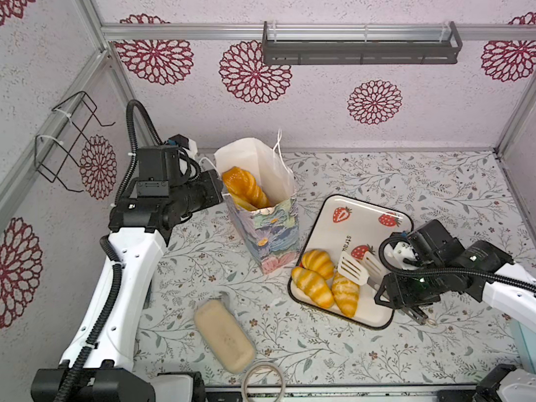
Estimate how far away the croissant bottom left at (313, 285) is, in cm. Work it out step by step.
Edge pixels: (294, 266), (332, 304)
Real size ≈ 13.0 cm
Apparent size = √((332 - 294)² + (304 - 266)²) = 54 px
Focal length ≈ 370 px
Depth = focal length × real size / apparent size = 370 × 13.0 / 54 = 89.1 cm
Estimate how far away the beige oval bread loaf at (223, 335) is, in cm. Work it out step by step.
Edge pixels: (199, 303), (247, 367)
Real size ≈ 18.5 cm
Apparent size = √((247 - 199)² + (367 - 303)²) = 80 px
Depth = focal length × real size / apparent size = 370 × 18.5 / 80 = 85.6 cm
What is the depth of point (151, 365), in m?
0.820
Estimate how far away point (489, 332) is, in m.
0.868
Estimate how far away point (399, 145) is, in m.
1.286
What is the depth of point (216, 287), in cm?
93.8
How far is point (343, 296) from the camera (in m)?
0.880
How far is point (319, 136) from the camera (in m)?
1.249
